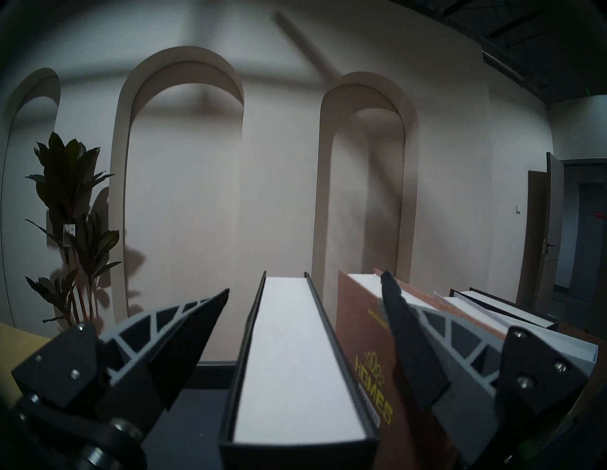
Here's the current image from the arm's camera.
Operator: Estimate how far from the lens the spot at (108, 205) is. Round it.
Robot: about 4 feet
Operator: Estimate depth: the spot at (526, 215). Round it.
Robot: about 7 feet
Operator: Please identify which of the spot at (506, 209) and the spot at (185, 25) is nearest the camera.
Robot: the spot at (185, 25)
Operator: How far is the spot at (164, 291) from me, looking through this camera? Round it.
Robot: about 5 feet
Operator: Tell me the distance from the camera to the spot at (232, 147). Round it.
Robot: about 5 feet
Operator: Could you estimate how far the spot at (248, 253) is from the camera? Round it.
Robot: about 5 feet
